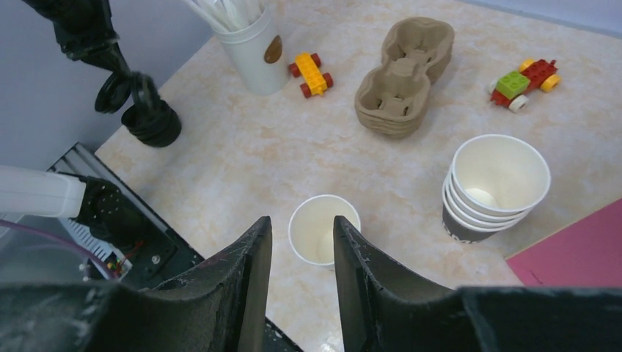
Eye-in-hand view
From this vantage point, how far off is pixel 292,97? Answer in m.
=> It's about 0.635m away.
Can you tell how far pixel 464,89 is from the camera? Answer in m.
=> The camera is 0.554m from pixel 464,89.
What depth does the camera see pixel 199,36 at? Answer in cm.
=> Close to 82.0cm.
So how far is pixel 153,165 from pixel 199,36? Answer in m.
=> About 0.390m apart.
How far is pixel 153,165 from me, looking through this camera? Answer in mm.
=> 637mm from the camera.
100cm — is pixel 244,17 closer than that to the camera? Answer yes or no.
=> yes
